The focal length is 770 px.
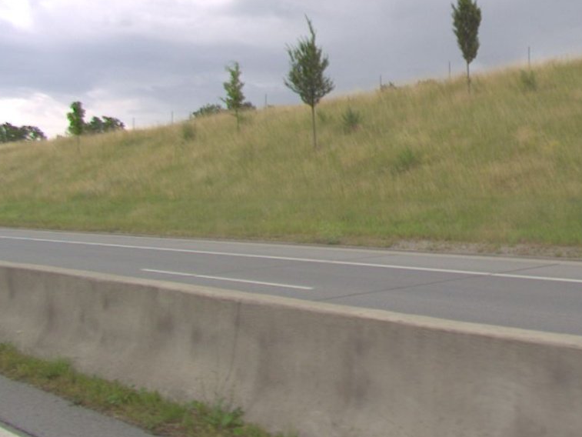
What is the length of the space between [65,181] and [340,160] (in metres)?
26.2

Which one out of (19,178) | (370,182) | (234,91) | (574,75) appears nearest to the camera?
(370,182)

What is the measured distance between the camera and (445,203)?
2635 centimetres

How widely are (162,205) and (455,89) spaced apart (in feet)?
53.8

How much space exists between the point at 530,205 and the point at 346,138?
18517mm

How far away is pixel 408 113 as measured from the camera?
4058cm

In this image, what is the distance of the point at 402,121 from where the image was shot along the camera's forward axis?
39298 mm

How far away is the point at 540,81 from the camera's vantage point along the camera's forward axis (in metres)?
35.3

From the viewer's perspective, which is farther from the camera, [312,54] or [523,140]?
[312,54]

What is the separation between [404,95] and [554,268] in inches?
1150

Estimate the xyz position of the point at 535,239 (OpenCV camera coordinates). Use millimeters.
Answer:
(6772, 598, 20604)

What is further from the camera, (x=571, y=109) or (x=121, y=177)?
(x=121, y=177)

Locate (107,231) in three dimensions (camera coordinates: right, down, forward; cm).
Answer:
(-858, 58, 3939)

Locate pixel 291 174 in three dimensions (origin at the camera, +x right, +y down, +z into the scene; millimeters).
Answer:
(110, -2077, 37633)

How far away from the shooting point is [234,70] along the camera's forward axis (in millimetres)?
49397

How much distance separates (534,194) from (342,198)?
30.0ft

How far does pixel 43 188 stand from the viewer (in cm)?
5639

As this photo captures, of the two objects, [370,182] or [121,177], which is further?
[121,177]

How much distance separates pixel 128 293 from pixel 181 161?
35.7 meters

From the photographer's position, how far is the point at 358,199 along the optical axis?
1193 inches

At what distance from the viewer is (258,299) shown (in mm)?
13103

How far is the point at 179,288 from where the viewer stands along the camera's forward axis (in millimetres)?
14930

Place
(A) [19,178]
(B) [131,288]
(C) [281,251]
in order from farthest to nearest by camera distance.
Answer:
(A) [19,178] → (C) [281,251] → (B) [131,288]
